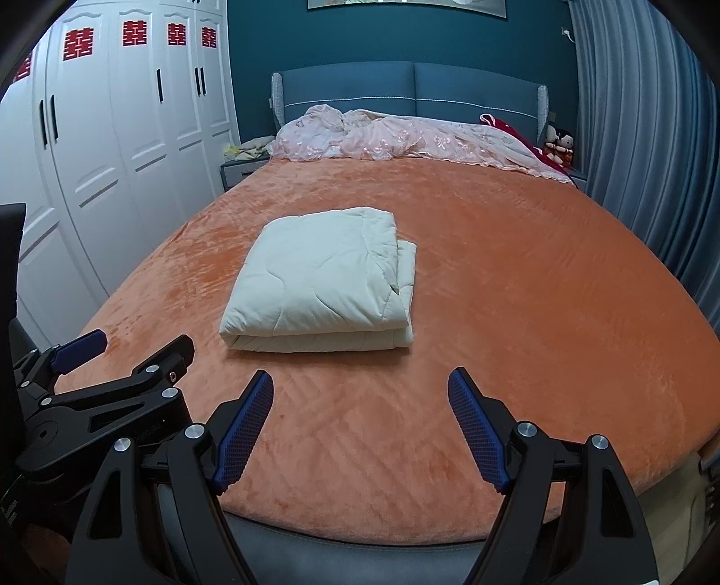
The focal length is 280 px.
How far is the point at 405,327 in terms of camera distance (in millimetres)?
321

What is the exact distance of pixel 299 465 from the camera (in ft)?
0.816

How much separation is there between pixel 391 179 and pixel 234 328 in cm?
85.5

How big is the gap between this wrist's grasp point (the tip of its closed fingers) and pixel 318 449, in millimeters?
183

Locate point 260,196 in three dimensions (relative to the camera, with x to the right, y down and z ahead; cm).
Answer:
(-35.8, -38.3, 90.5)

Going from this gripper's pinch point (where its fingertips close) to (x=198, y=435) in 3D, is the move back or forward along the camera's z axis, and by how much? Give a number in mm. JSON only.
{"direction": "back", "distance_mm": 58}

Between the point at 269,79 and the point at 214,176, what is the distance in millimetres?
853

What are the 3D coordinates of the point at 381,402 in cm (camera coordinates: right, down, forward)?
(2.4, 11.3, 30.5)

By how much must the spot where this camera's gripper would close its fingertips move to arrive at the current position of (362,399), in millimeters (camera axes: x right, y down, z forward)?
(1, 74, 180)

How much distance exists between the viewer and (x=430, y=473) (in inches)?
9.37

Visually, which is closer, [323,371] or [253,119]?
[323,371]

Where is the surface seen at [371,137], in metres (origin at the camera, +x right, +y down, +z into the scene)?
(0.059, -0.868, 1.275)

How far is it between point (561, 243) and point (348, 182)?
2.419 ft

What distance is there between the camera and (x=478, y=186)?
0.930 metres

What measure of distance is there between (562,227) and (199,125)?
2.092 metres

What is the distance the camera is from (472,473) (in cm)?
23.3

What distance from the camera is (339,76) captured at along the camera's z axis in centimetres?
140.0

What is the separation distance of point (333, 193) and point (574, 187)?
1.279 meters

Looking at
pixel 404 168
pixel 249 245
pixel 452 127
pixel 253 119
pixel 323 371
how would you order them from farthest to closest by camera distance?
pixel 253 119
pixel 452 127
pixel 404 168
pixel 249 245
pixel 323 371

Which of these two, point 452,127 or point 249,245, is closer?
point 249,245

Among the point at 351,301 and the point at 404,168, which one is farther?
the point at 404,168

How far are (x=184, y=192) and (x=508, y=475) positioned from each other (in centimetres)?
192.1

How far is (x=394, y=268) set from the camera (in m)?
0.328

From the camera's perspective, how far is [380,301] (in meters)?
0.297

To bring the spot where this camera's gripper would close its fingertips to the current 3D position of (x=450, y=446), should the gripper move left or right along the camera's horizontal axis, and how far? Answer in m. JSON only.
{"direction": "right", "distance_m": 0.094}

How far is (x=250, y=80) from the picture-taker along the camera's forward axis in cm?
151.1

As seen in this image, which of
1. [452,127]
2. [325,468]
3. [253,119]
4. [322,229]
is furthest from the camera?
[253,119]
